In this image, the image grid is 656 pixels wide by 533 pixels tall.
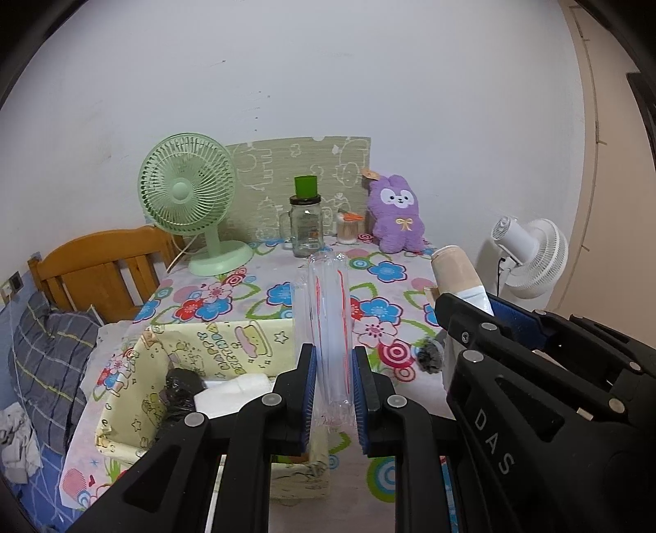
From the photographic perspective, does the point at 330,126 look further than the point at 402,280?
Yes

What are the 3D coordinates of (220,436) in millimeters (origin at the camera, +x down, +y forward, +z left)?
(46, 62, 33)

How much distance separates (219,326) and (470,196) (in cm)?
81.3

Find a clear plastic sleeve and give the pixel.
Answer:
(328, 336)

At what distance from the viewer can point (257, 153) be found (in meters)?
0.58

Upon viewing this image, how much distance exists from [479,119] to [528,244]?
16.78 inches

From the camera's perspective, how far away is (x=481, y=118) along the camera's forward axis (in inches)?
22.22

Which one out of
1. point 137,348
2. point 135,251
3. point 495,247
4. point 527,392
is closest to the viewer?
point 527,392

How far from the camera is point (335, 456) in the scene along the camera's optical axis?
0.692 ft

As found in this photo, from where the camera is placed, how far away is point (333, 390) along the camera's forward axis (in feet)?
0.40

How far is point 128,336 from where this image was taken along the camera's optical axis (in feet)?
1.16

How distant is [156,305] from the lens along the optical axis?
0.44m

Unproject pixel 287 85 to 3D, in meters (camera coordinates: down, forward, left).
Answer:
(-0.516, 0.488, 0.110)

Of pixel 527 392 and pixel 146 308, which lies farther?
pixel 146 308

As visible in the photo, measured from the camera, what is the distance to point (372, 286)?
0.48 metres

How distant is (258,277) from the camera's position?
0.52 m

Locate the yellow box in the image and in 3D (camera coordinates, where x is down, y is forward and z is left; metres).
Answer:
(135, 381), at (0.096, 0.185, 0.196)

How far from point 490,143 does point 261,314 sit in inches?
33.51

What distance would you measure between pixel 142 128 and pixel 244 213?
1.425 feet
